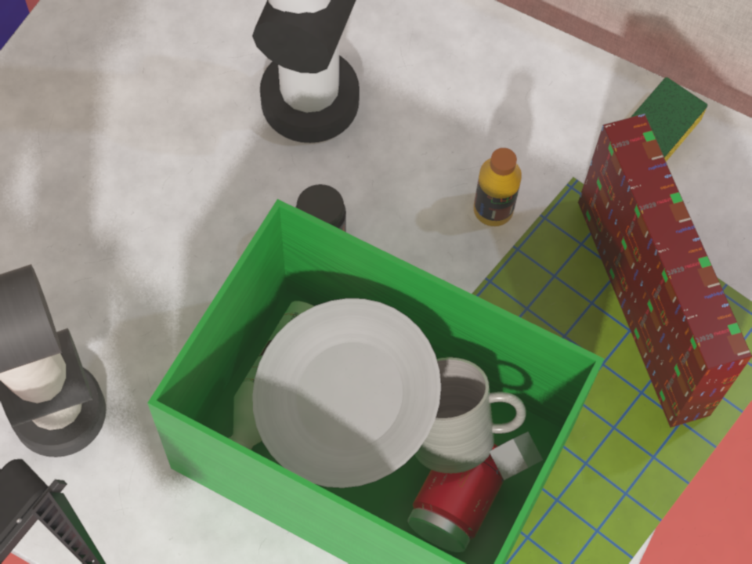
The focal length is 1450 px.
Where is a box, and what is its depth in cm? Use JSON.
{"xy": [661, 272], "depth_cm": 155.9}
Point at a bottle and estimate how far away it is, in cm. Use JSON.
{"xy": [497, 188], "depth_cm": 169.2}
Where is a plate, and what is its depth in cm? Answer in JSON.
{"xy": [346, 392], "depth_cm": 153.0}
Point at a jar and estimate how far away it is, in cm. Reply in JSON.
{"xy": [455, 504], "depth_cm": 154.7}
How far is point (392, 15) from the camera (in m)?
1.900
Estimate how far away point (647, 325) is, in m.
1.652
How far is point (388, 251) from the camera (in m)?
1.758
